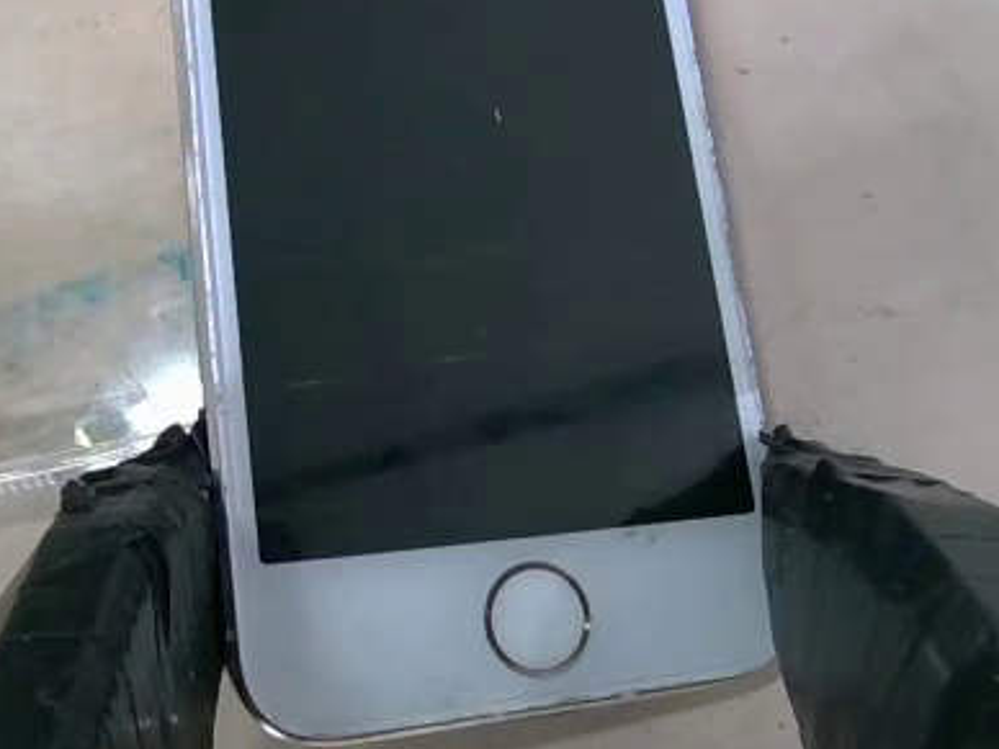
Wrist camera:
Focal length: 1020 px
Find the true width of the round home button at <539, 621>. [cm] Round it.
about 1 centimeter
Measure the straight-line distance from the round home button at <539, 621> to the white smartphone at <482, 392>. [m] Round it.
about 0.02 meters
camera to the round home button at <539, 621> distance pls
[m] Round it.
about 0.10 meters
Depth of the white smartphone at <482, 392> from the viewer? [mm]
about 100 millimeters
